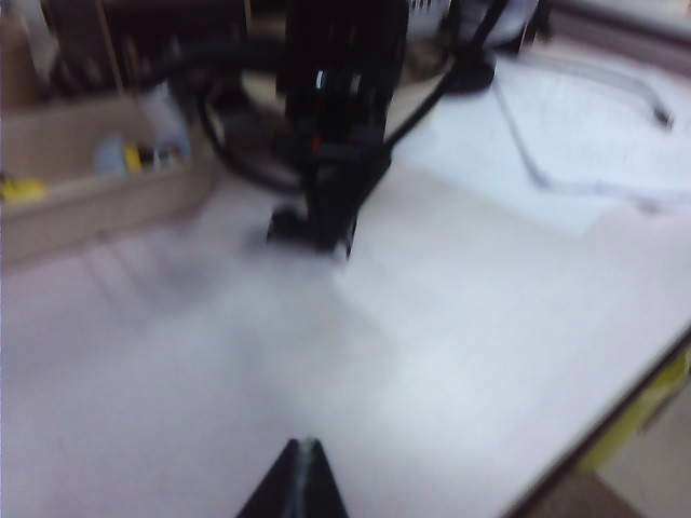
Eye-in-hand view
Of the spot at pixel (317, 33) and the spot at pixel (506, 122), the spot at pixel (506, 122) is lower.
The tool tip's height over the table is 11 cm.
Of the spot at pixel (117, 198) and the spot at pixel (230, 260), the spot at pixel (117, 198) is higher.
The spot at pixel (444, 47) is 3 cm above the table.
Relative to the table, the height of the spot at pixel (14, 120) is 5 cm.
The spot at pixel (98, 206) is 3 cm above the table.
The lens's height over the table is 20 cm.
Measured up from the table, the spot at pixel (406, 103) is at 4 cm.
